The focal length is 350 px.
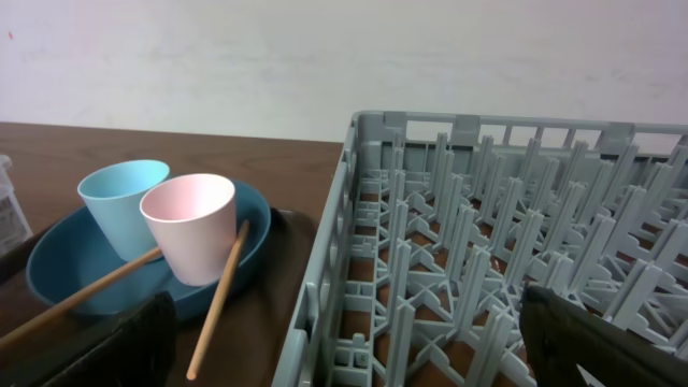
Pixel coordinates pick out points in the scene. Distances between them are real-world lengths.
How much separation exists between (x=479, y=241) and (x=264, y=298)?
9.16 inches

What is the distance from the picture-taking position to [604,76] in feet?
1.697

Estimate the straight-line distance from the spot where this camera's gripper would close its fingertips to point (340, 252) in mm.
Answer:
189

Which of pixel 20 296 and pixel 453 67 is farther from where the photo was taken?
pixel 453 67

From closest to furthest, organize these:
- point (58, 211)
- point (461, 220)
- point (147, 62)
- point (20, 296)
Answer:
point (461, 220) < point (20, 296) < point (58, 211) < point (147, 62)

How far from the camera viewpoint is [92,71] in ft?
2.054

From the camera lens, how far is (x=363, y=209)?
415 millimetres

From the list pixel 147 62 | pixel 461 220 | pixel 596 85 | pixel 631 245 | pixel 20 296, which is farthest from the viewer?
pixel 147 62

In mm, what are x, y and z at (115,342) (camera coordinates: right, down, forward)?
(-47, 31, 71)

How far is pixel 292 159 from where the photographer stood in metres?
0.565

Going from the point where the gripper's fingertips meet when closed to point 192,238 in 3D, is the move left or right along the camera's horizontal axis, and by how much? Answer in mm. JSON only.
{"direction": "left", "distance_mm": 118}

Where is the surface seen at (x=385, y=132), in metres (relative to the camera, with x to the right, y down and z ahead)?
(0.059, -0.079, 0.465)

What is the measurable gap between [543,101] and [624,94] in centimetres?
11.3

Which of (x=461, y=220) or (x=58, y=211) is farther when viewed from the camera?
(x=58, y=211)

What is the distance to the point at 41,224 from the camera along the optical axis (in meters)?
0.410

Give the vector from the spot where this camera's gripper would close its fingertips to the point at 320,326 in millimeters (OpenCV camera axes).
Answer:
(-12, 47, 118)

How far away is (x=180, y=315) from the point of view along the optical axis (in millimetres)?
264

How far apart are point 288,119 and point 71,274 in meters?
0.400

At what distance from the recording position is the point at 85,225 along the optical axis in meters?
0.345

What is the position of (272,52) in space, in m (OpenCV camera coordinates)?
(-0.111, -0.227, 0.566)

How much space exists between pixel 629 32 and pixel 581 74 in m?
0.073

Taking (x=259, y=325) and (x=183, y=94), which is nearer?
(x=259, y=325)

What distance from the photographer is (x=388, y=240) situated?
36.6cm

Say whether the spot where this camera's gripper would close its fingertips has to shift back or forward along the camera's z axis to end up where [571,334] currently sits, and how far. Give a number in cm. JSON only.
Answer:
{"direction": "back", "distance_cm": 2.3}

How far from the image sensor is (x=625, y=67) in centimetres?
50.7

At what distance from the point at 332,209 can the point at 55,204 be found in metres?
0.409

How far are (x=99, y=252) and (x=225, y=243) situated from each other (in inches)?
5.78
